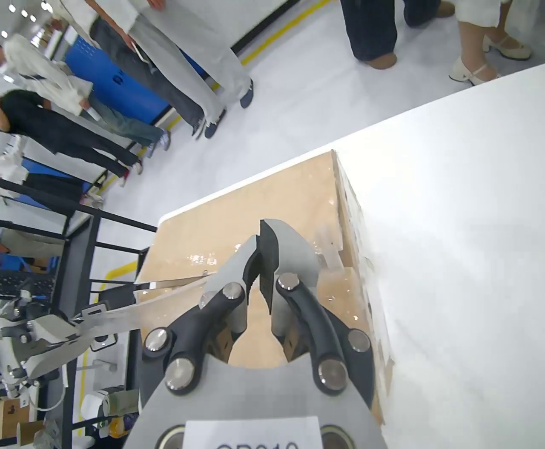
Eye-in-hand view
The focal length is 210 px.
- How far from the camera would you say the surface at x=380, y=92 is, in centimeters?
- 104.9 centimeters
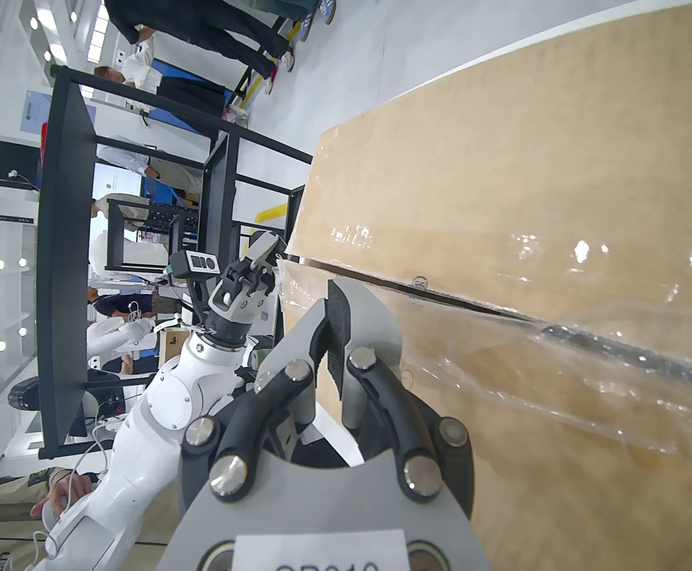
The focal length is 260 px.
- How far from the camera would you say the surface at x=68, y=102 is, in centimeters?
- 42.1 centimeters
